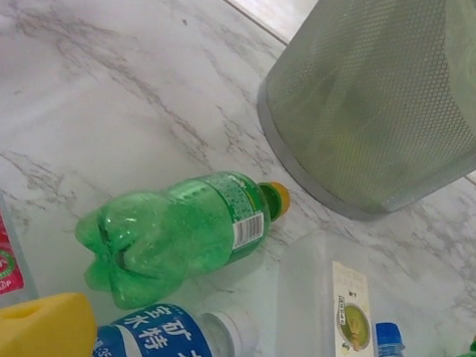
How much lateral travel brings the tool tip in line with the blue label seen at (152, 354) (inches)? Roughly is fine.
2 inches left
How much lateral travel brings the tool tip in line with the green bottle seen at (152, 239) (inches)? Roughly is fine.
3 inches left
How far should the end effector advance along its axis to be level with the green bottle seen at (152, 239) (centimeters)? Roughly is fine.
approx. 9 centimeters
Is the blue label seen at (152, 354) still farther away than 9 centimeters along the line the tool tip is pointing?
no
